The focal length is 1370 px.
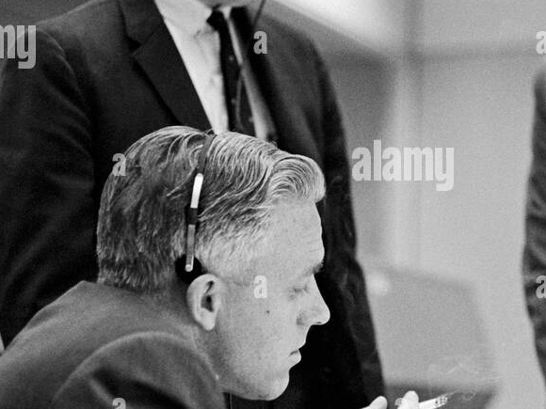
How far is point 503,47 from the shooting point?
2.08 metres

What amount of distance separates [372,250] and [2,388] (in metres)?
0.67

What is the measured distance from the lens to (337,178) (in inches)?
80.5

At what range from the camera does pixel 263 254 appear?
1679 millimetres

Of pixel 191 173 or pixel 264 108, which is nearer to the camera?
pixel 191 173

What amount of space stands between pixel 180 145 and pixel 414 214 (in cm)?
44

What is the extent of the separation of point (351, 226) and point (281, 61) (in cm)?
27

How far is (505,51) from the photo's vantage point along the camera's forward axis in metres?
2.07

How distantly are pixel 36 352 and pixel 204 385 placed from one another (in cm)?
20

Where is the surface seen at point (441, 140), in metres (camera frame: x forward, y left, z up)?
(2.01, -0.25, 0.09)

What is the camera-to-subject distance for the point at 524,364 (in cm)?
201

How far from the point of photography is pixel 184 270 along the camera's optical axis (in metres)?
1.64

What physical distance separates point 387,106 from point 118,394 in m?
0.77

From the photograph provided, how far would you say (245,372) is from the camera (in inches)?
67.2

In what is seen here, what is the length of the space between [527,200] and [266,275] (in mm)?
520

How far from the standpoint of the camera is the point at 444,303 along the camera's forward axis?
205cm

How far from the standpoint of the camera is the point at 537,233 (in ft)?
6.62

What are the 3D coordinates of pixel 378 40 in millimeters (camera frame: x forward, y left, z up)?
(2178, -169, 262)

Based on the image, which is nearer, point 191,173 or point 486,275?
point 191,173

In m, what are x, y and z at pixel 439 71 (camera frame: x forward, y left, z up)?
(2.07, -0.25, 0.20)
